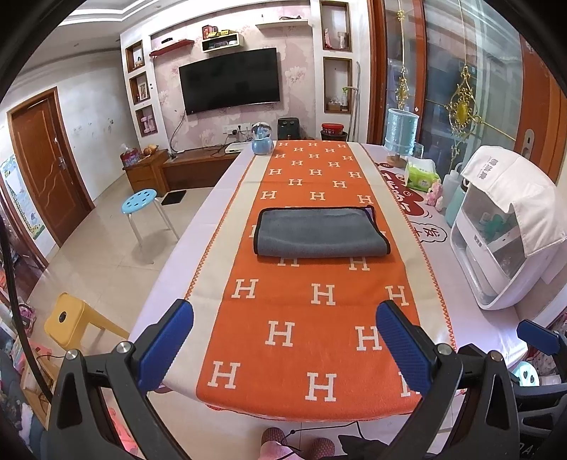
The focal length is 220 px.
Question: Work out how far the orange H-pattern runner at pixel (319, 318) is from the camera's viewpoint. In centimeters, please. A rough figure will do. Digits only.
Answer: 36

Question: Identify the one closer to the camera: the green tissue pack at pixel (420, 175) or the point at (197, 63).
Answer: green tissue pack at pixel (420, 175)

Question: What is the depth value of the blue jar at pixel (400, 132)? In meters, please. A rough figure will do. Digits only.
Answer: 0.71

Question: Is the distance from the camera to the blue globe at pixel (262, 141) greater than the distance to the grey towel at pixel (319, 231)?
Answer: Yes.

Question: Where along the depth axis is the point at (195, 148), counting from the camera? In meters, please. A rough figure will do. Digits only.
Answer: 2.40

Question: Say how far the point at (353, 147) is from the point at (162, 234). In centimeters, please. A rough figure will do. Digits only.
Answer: 171

